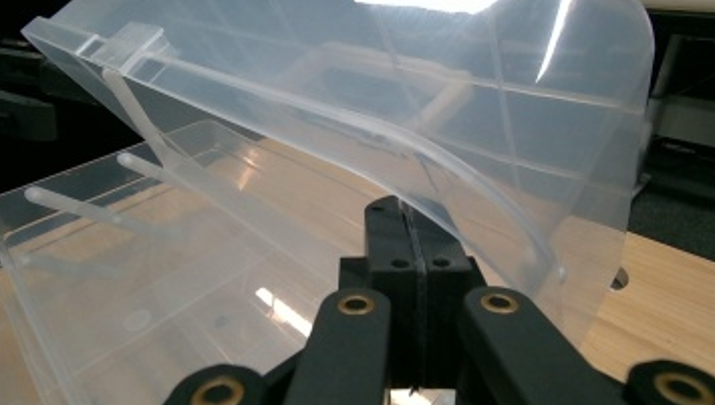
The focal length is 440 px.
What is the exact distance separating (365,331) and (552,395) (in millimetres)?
27

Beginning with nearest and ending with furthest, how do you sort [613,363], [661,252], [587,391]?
[587,391] → [613,363] → [661,252]

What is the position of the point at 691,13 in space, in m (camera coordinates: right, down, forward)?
(0.684, -0.387, 0.874)

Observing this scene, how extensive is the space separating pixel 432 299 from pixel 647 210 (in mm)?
1806

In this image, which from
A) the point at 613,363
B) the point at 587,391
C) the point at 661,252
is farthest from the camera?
the point at 661,252

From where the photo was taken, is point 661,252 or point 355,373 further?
point 661,252

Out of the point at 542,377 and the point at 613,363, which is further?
the point at 613,363

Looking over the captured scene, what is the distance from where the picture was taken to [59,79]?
1.013 ft

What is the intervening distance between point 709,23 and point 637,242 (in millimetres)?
683

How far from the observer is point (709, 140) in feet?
4.644

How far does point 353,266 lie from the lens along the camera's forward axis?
95 millimetres

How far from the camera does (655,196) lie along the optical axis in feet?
5.356

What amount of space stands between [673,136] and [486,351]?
1.802m

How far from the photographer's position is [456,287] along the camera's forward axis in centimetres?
8.4

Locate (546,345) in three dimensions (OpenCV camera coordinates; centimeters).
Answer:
(2.7, 2.1, 6.2)

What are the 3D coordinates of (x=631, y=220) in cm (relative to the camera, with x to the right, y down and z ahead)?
(97.1, 6.4, 152.4)

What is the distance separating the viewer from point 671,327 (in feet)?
1.209

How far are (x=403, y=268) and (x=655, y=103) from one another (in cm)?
171.0

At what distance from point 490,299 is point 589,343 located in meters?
0.350

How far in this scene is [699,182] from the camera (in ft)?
5.507

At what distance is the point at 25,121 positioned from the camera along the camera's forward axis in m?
0.252

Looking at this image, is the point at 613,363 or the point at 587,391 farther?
the point at 613,363

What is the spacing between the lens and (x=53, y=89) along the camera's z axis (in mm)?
313
